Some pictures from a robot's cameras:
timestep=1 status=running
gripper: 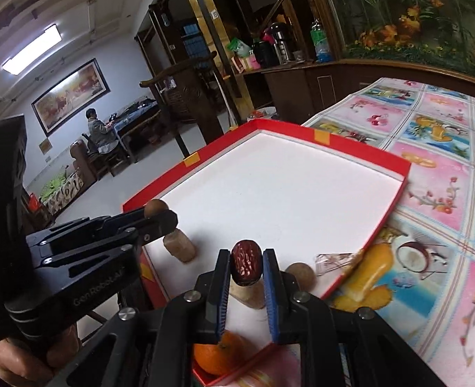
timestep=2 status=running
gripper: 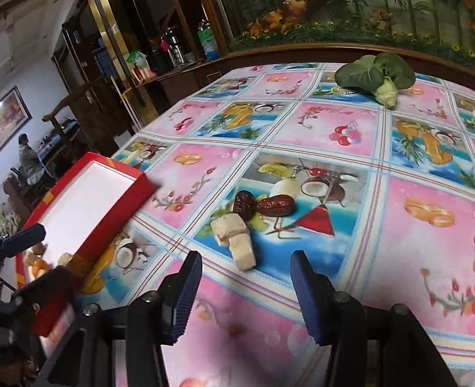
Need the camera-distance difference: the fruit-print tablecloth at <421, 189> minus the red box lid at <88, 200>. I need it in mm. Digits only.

-144

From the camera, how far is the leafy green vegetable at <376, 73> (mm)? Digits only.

237

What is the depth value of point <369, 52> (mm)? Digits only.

743

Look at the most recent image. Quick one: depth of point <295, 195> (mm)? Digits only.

184

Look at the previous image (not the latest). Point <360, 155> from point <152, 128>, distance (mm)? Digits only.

4120

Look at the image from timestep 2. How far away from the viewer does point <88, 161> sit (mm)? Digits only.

375

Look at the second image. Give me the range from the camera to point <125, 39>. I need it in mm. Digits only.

1433

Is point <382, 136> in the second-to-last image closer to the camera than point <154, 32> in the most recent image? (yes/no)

yes

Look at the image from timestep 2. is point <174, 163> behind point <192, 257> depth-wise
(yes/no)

yes

